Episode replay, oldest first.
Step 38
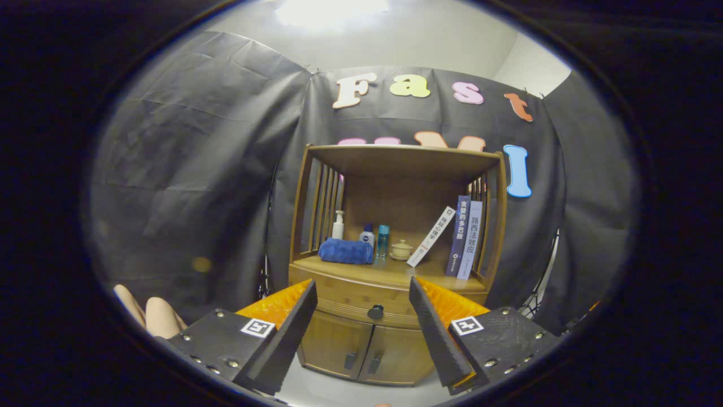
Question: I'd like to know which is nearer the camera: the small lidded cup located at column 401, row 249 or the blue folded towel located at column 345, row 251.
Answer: The blue folded towel is the nearer one.

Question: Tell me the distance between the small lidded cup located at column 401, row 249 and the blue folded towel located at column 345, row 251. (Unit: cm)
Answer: Close to 21.2 centimetres.

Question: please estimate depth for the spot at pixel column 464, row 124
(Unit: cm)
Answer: The camera is 75.9 centimetres from the spot at pixel column 464, row 124.

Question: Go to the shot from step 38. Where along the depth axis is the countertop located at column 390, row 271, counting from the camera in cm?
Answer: Close to 51.7 centimetres.

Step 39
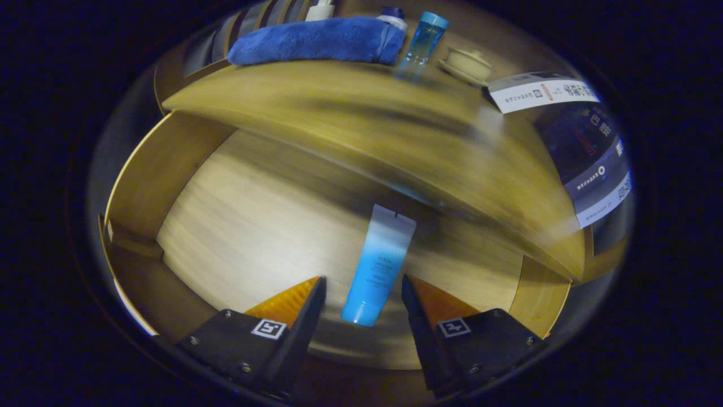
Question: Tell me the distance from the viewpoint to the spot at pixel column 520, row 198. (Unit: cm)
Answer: It's about 8.1 centimetres away.

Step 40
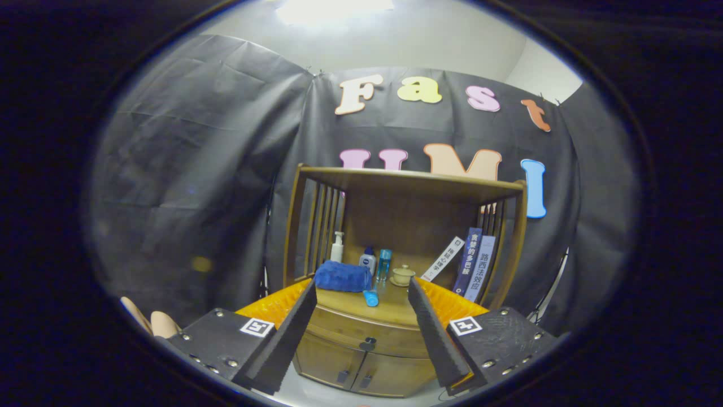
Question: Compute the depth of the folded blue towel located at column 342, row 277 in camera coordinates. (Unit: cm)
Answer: Around 50.1 centimetres.

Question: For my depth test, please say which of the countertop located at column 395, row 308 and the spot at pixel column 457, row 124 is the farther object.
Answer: It's the spot at pixel column 457, row 124.

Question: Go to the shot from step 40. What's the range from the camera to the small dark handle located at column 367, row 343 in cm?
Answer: Maybe 34.4 centimetres.

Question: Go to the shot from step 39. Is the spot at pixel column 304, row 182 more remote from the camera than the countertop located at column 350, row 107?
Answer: Yep.

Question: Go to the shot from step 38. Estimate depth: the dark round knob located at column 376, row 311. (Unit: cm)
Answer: 39.3 centimetres, roughly.

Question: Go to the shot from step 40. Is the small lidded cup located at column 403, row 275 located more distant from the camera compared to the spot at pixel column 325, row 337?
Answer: Yep.

